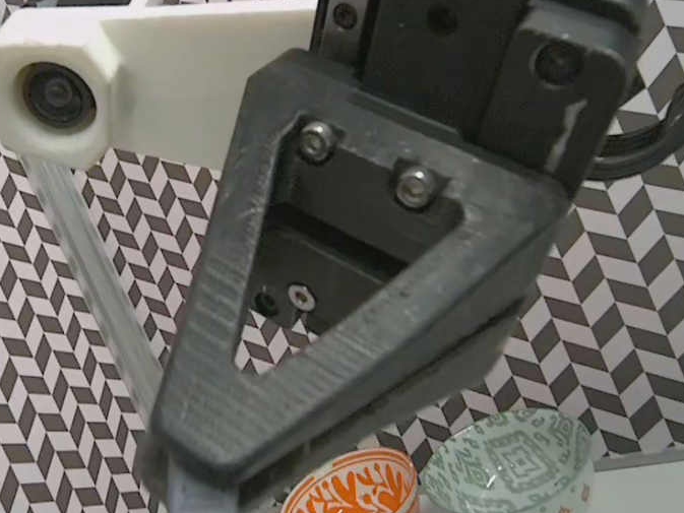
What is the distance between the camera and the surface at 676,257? 57.2 cm.
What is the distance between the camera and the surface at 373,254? 15.4 cm.
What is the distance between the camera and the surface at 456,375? 13.8 cm.
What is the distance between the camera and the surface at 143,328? 72.8 cm.
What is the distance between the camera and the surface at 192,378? 10.8 cm.
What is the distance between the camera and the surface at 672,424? 61.5 cm.
